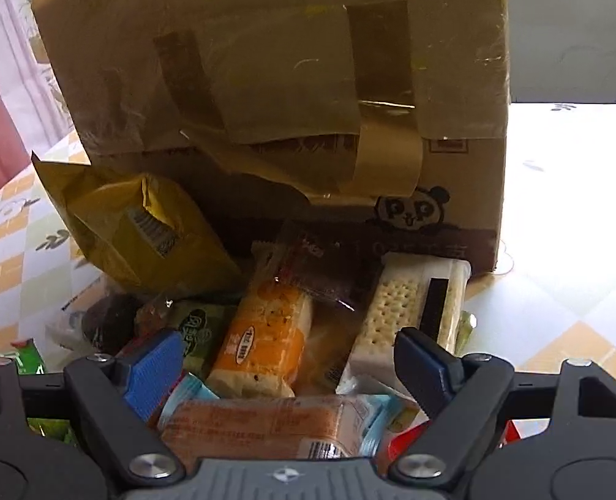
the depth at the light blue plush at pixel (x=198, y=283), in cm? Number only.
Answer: not in view
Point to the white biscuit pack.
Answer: (x=406, y=314)
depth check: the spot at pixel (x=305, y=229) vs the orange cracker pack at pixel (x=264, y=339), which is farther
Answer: spot at pixel (x=305, y=229)
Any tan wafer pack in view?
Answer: yes
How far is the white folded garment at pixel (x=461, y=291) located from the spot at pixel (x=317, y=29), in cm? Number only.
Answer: no white folded garment visible
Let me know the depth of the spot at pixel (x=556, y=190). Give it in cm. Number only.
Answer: 32.2
